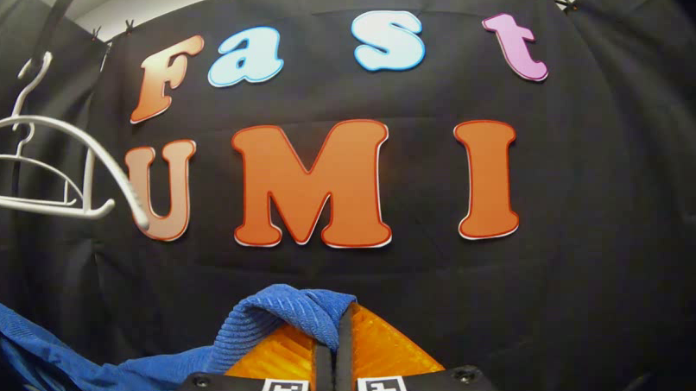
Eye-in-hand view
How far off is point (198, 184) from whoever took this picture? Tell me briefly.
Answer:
It's about 26.7in away.
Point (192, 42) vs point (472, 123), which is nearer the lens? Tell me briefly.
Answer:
Should be point (472, 123).
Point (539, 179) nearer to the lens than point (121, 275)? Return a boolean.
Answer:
true
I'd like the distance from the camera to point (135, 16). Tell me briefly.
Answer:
Estimated at 34.4in.
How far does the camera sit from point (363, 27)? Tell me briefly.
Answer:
I'd estimate 27.6in.
